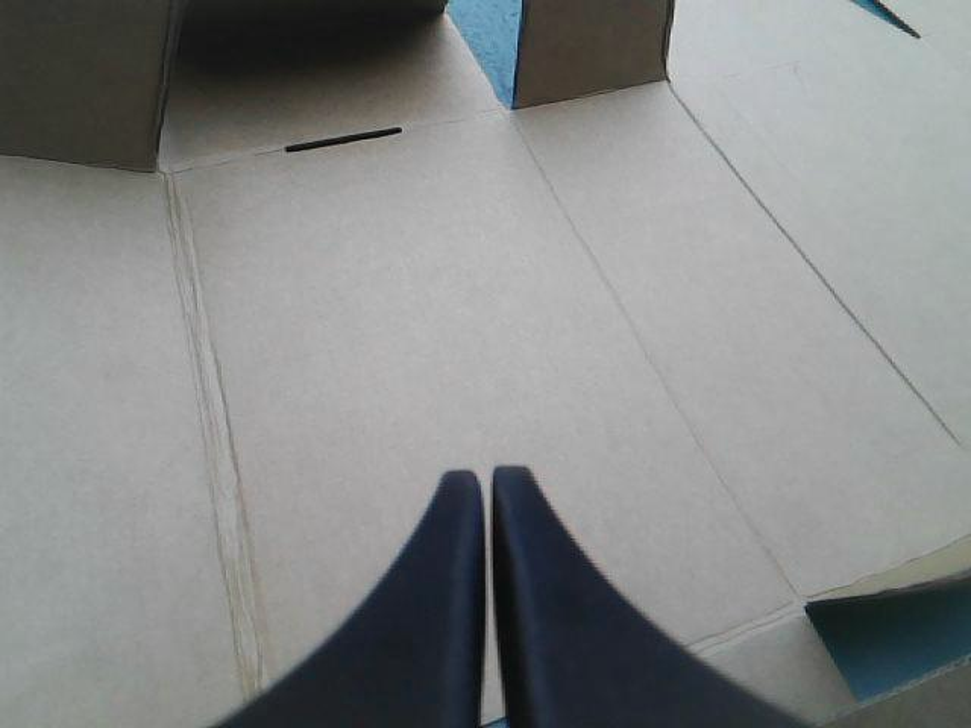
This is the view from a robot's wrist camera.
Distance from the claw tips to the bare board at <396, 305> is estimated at 215 mm.
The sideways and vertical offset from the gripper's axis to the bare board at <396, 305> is 36 mm left and 35 mm down.
